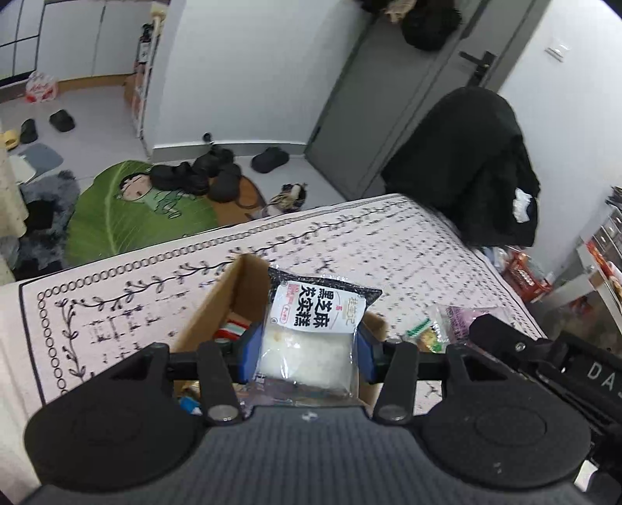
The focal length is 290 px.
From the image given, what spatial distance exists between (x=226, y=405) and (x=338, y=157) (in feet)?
5.09

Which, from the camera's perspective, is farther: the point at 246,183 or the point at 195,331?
the point at 246,183

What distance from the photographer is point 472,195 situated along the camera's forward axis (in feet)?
1.91

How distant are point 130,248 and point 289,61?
1057mm

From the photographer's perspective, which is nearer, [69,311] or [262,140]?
[69,311]

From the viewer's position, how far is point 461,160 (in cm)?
56.6

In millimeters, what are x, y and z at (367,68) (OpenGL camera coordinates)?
(300, 966, -1206)

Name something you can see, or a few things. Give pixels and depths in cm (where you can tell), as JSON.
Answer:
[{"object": "cracker packet", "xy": [423, 334], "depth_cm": 37.5}, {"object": "open cardboard box", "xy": [233, 296]}, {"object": "grey door", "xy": [381, 97], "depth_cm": 120.0}, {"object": "black coat", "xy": [467, 163], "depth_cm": 55.9}, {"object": "black-and-white label", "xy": [312, 309], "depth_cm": 13.8}, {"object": "green leaf rug", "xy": [128, 210], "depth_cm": 87.8}]

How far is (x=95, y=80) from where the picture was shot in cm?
136.0

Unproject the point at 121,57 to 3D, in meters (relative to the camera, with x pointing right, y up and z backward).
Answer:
(-1.369, 1.482, -1.389)

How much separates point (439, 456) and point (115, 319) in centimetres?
30.3

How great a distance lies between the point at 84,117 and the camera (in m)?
1.12

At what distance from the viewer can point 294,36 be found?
1.01 metres

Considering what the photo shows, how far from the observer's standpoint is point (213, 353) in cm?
8.9

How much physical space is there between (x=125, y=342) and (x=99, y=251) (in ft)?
2.24

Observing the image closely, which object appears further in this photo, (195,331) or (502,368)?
(195,331)

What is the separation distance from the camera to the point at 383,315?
0.39 meters

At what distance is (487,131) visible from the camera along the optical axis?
51.5 centimetres
